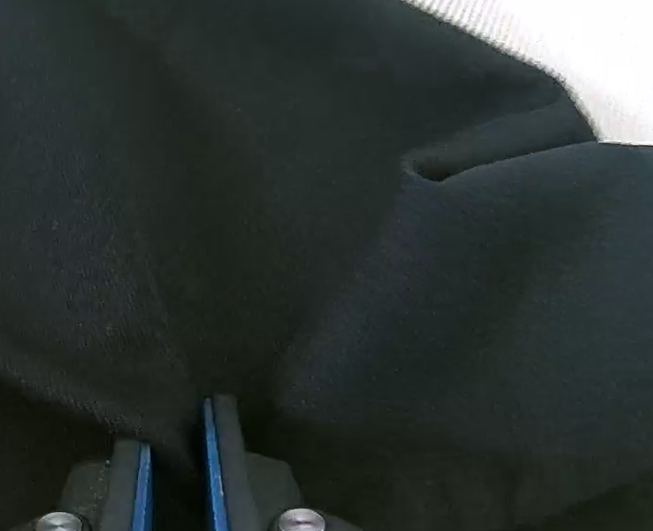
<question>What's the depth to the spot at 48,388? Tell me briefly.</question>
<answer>Estimated at 116 millimetres.</answer>
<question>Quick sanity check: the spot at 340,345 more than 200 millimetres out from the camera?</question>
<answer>no</answer>
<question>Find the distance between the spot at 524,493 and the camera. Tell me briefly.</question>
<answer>It's about 126 millimetres away.</answer>
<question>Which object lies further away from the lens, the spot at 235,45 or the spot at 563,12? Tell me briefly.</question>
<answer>Looks like the spot at 563,12.</answer>
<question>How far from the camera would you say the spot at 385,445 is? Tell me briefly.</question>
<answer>Roughly 124 millimetres from the viewpoint.</answer>
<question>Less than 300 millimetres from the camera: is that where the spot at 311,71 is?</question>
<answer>yes</answer>
